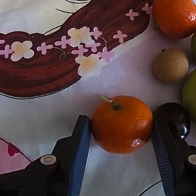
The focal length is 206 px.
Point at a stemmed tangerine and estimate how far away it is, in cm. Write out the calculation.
Position in the image: (120, 118)
Opposite edges: (122, 95), (122, 154)
Apparent span = 154 − 95 = 59 px
Physical span ≈ 3.5 cm
Depth = focal length × physical span ÷ apparent span = 206 × 3.5 ÷ 59 = 12.2 cm
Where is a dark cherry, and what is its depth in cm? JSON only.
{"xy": [176, 120], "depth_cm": 12.8}
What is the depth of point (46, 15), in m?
0.142
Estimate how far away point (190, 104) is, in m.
0.133
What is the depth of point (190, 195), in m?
0.065
